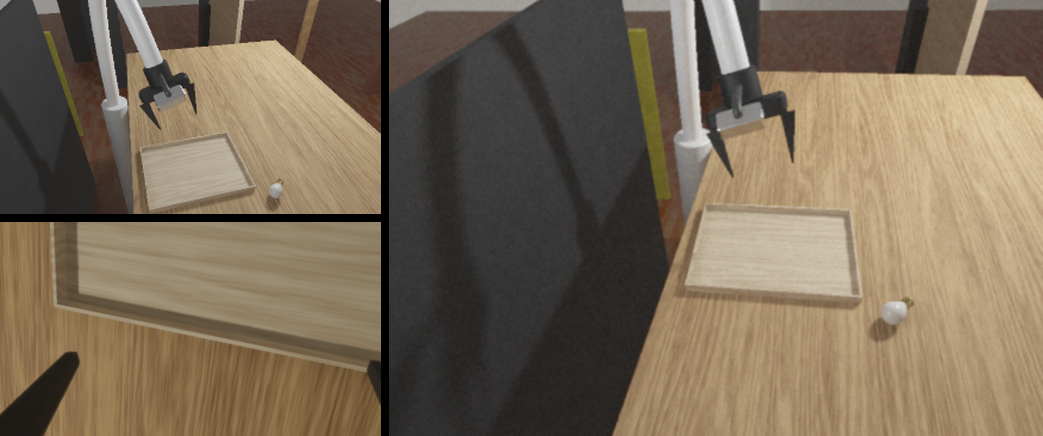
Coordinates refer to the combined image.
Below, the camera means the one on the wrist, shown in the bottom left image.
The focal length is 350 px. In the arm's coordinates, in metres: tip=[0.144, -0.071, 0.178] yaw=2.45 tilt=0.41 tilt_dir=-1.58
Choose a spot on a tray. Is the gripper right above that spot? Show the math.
Tray: pixel (280, 261)
Going straight down, the gripper lands at: (274, 290)
Error right in the picture ≈ 0.002 m
Error up in the picture ≈ 0.020 m
Picture right, in the arm's axes = (cos(yaw), sin(yaw)) = (cos(2.45), sin(2.45)) = (-0.770, 0.638)
Picture up, in the arm's axes = (-sin(yaw), cos(yaw)) = (-0.638, -0.770)
Move = error right * picture right + error up * picture up = 0.002 * (-0.770, 0.638) + 0.020 * (-0.638, -0.770) = (-0.014, -0.014) m
Goal = tip + move = (0.144, -0.071) + (-0.014, -0.014) = (0.130, -0.085) m
Length of the move = sqrt((-0.014)^2 + (-0.014)^2) = 0.01980 m
Lined up (within 0.02 m)? 0.01980 < 0.02, so yes
